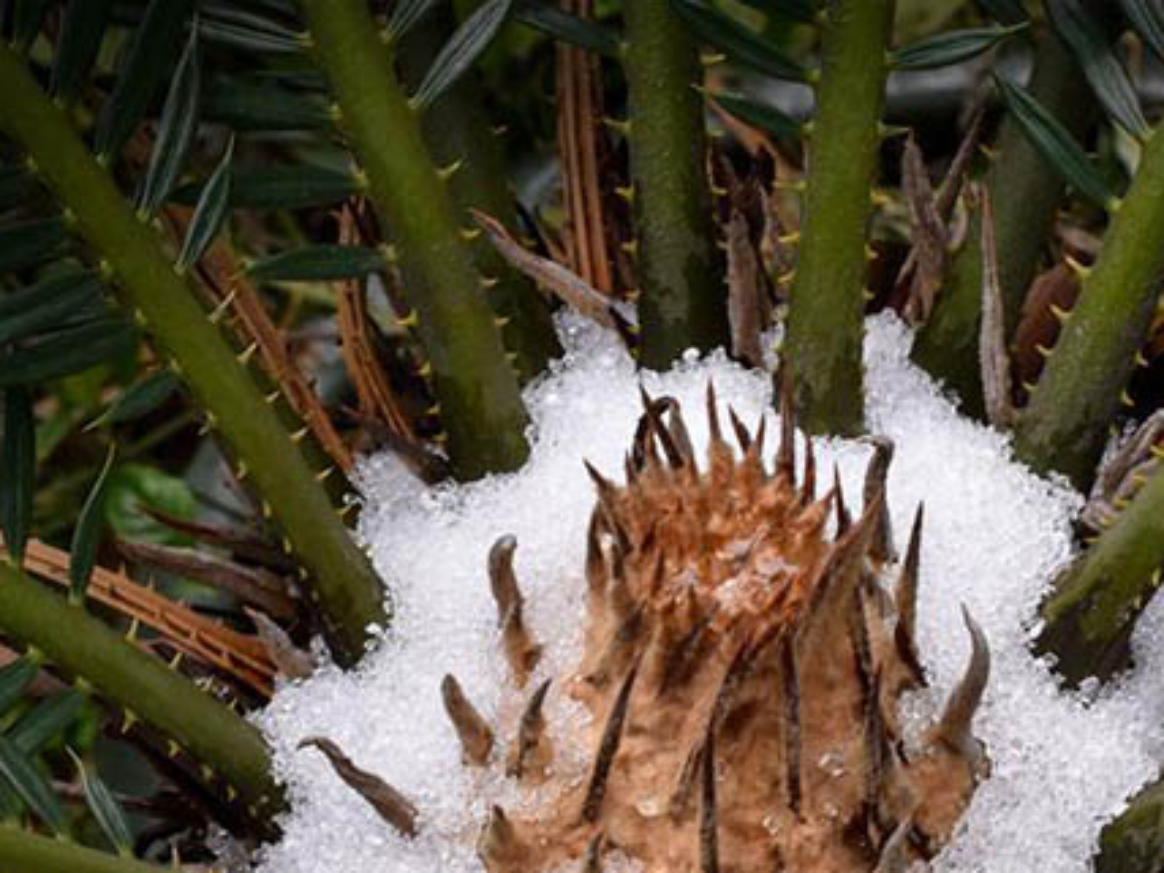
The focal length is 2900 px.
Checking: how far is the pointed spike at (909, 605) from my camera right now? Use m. Approximately 0.807 m
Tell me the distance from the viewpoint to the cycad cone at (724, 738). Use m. Approximately 0.790 m
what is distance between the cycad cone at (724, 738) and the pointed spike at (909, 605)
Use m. Approximately 0.066 m
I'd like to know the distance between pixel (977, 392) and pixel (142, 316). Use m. Approximately 0.262 m
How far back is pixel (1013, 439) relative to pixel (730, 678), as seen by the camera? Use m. Approximately 0.129 m
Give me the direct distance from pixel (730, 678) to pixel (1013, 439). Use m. Approximately 0.174 m
